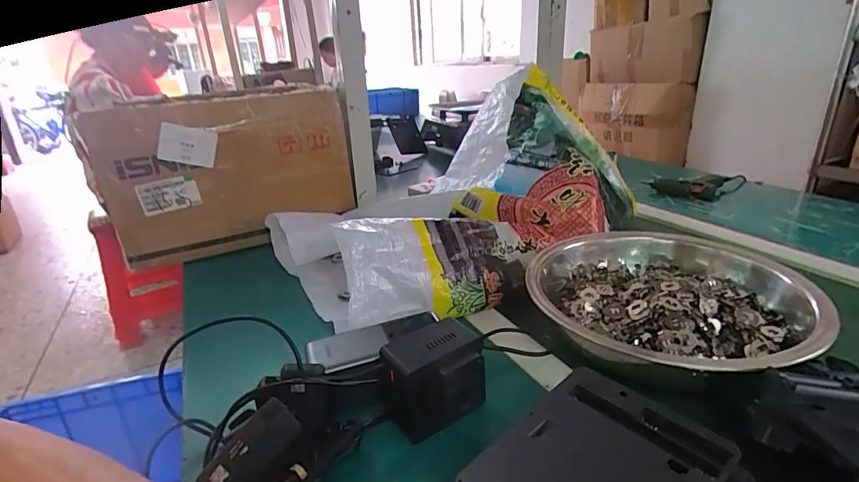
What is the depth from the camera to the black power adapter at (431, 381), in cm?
37.3
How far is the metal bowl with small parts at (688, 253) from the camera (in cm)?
46.4
